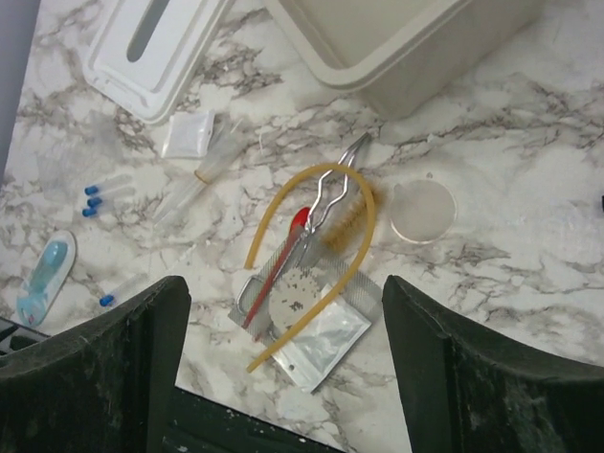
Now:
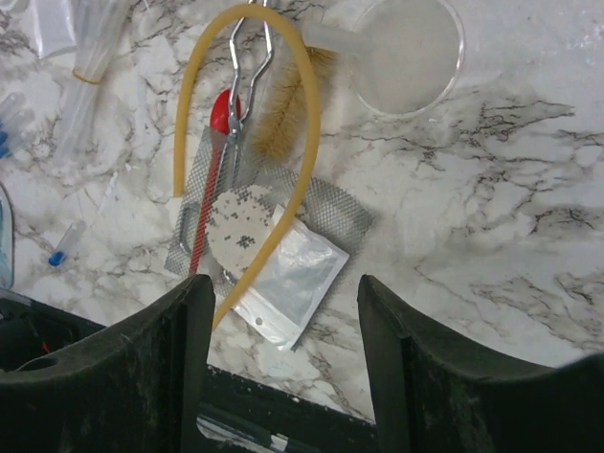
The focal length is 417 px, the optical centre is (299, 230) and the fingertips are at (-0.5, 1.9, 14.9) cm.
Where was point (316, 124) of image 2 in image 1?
[369, 237]
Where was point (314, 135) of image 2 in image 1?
[366, 243]
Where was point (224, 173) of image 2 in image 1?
[292, 258]
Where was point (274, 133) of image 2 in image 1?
[337, 238]
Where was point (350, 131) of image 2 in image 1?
[384, 246]
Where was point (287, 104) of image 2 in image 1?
[350, 222]
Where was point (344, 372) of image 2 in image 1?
[349, 414]
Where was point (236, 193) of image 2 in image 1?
[301, 271]
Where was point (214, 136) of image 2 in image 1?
[291, 233]
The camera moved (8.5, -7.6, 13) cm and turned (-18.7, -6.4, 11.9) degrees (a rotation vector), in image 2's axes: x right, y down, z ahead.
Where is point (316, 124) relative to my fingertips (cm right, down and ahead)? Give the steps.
Same point in image 1: (369, 237)
Lens distortion: small
Without the rotation = (369, 237) rotated by (18.7, 6.4, -11.9) degrees = (408, 74)
Parallax in x = 408 - 316 = 92 px
Pixels from centre = 408 - 299 = 109 px
Depth = (focal length × move right - pixels from centre × move ahead) / parallax = (417 × 8.5 - 109 × 13) / 92 = (3544.5 - 1417) / 92 = 2127.5 / 92 = 23.1 cm
Right of the camera = (x - centre x) × depth / focal length = (316 - 299) × 23.1 / 417 = 0.9 cm
Down from the camera = (y - centre y) × depth / focal length = (124 - 230) × 23.1 / 417 = -5.9 cm
Offset = (right, down, depth) - fingertips = (0.9, -5.9, 23.1) - (-0.5, 1.9, 14.9) = (1.4, -7.8, 8.2) cm
Between the fingers? no
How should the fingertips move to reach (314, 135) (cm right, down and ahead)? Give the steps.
Same point in image 1: (366, 243)
Lens distortion: small
Without the rotation = (366, 243) rotated by (18.7, 6.4, -11.9) degrees = (406, 82)
Parallax in x = 406 - 314 = 92 px
Pixels from centre = 406 - 299 = 107 px
Depth = (focal length × move right - pixels from centre × move ahead) / parallax = (417 × 8.5 - 107 × 13) / 92 = (3544.5 - 1391) / 92 = 2153.5 / 92 = 23.4 cm
Right of the camera = (x - centre x) × depth / focal length = (314 - 299) × 23.4 / 417 = 0.8 cm
Down from the camera = (y - centre y) × depth / focal length = (135 - 230) × 23.4 / 417 = -5.3 cm
Offset = (right, down, depth) - fingertips = (0.8, -5.3, 23.4) - (-0.5, 1.9, 14.9) = (1.3, -7.2, 8.5) cm
Between the fingers? no
